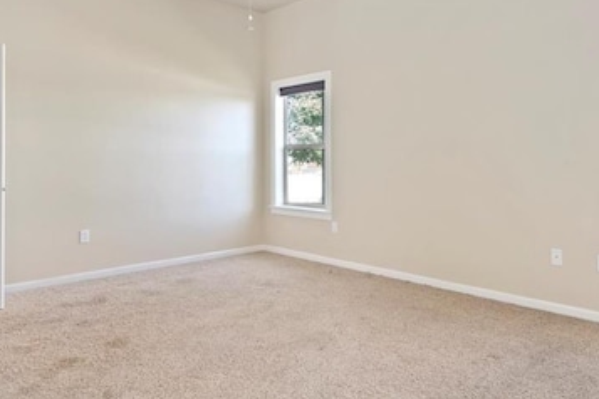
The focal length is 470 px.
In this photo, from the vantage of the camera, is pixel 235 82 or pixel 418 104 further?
pixel 235 82

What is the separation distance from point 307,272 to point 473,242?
1.65 meters

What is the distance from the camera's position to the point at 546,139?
11.1 ft

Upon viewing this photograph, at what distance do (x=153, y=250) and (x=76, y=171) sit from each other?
110 centimetres

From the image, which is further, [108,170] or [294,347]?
[108,170]

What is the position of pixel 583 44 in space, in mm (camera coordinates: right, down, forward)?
(1993, -1094, 3138)

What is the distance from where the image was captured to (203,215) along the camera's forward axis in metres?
5.33

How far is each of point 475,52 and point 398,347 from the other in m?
2.42

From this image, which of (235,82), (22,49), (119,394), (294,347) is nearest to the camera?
(119,394)

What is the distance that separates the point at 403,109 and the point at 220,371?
2802mm

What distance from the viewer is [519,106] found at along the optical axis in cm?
352

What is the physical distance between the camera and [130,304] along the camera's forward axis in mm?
3814

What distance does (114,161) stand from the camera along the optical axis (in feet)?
15.2

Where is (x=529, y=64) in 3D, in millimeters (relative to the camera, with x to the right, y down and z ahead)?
(1749, -1032, 3427)

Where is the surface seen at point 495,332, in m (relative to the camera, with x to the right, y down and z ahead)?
(1.28, 0.85, 3.08)

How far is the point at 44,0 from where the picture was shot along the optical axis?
4114mm

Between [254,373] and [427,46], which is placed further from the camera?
[427,46]

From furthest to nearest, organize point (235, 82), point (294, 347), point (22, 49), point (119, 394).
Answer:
point (235, 82) > point (22, 49) > point (294, 347) > point (119, 394)

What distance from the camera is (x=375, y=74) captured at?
452 cm

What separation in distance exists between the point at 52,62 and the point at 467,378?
4.12 metres

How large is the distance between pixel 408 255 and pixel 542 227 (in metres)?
1.25

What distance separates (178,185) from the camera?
5.10m

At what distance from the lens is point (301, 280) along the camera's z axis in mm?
4428
